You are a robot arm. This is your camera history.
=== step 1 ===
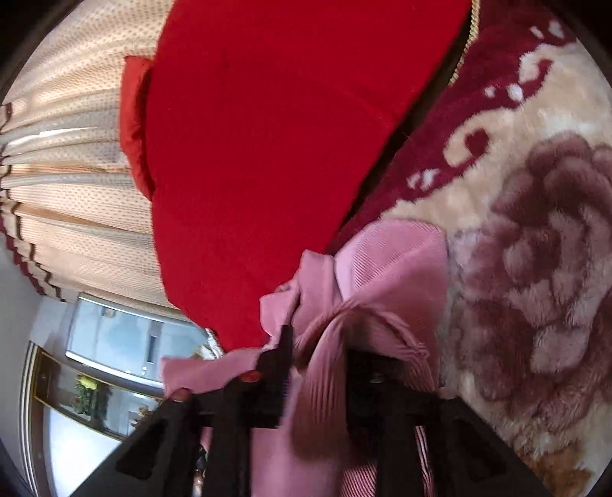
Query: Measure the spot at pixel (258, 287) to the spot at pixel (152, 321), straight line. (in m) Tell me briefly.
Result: Approximately 1.294 meters.
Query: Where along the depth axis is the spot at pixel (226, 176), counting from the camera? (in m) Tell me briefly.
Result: I'd say 0.361 meters.
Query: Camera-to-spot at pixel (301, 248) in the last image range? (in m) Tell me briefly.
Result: Roughly 0.365 meters.
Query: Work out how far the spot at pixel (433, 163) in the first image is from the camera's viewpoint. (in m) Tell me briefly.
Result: I'd say 0.153 meters.
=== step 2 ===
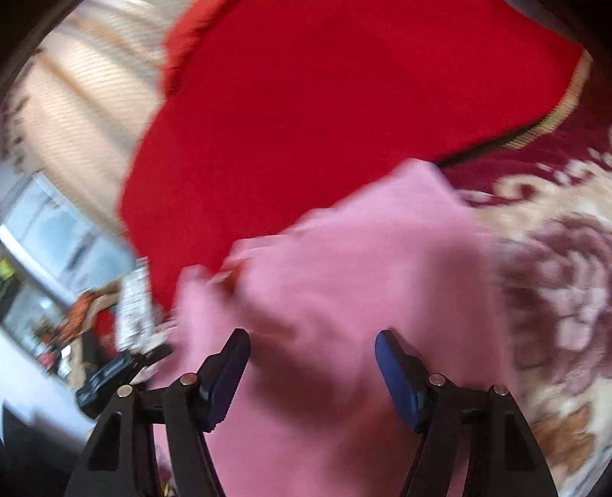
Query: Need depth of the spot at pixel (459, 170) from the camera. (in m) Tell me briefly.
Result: Approximately 0.202 meters.
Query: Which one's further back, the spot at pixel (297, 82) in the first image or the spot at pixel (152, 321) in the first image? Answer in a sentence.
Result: The spot at pixel (152, 321) in the first image is farther.
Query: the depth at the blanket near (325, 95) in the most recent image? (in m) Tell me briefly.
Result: Approximately 0.261 meters.
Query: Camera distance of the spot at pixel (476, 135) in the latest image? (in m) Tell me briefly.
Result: Roughly 0.187 meters from the viewpoint.
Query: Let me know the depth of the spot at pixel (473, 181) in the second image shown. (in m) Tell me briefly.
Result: 0.179 meters from the camera.
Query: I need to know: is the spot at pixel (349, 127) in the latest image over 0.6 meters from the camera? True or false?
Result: false
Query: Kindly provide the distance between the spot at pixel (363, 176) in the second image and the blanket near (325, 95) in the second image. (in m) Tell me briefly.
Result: It comes to 0.132 meters.
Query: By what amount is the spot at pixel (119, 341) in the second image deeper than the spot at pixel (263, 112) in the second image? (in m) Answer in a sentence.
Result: The spot at pixel (119, 341) in the second image is 0.375 meters farther back.
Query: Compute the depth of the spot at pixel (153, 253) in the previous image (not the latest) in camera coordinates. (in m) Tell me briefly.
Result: About 0.995 meters from the camera.
